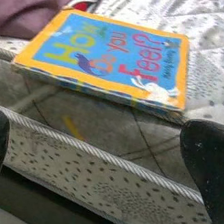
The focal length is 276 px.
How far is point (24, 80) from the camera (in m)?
0.337
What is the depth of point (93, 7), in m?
0.453
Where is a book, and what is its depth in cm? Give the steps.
Pixel: (106, 57)
Edges: (36, 35), (187, 77)
Size in the image = sqrt((187 - 36)^2 + (77 - 35)^2) = 157 px
True size: about 19.5 cm
Distance from the camera = focal length * true size / size in the image = 276 * 19.5 / 157 = 34.3 cm
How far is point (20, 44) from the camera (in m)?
0.379
